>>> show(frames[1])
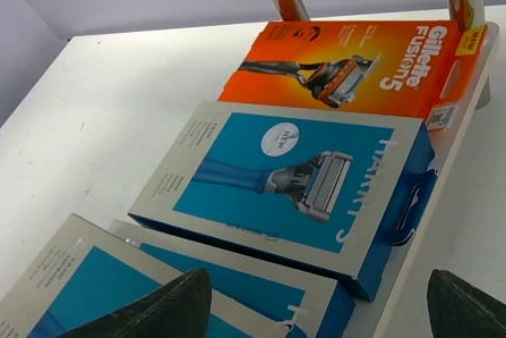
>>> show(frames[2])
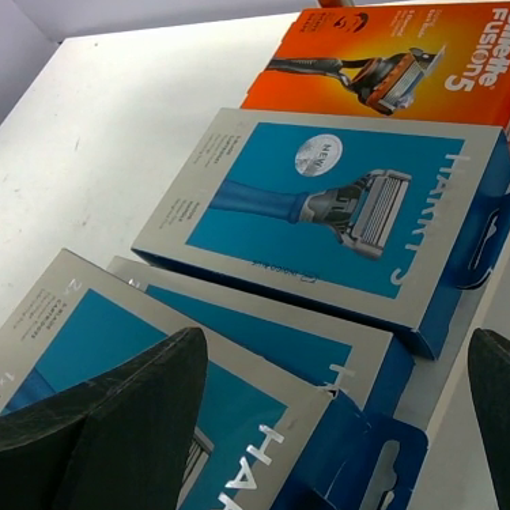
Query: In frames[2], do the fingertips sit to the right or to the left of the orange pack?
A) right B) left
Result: B
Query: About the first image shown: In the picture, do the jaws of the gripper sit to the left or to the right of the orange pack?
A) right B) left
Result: B
